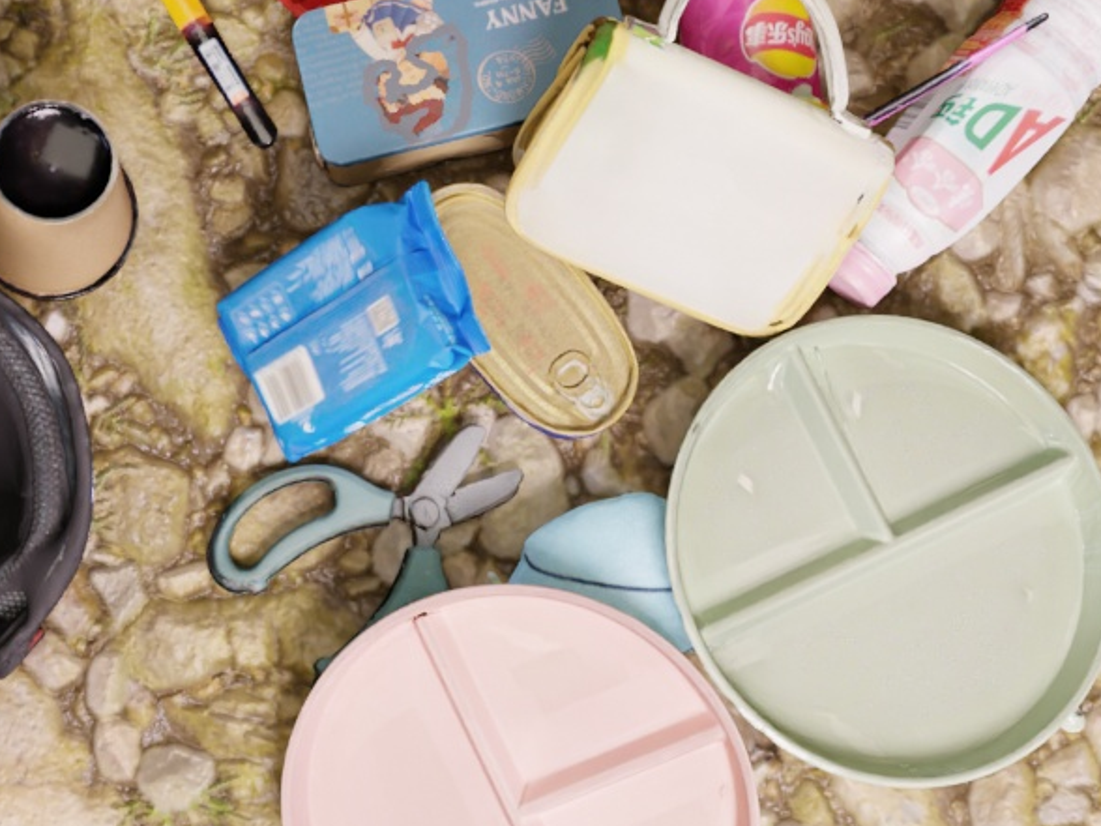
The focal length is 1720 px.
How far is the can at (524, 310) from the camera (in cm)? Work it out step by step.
Edges: (433, 192), (625, 413)
Physical span ≈ 15.1 cm
Apparent span = √((625 − 433)² + (413 − 192)²) = 293 px
Distance from the camera = focal length × physical span ÷ apparent span = 1720 × 15.1 ÷ 293 = 88.6 cm
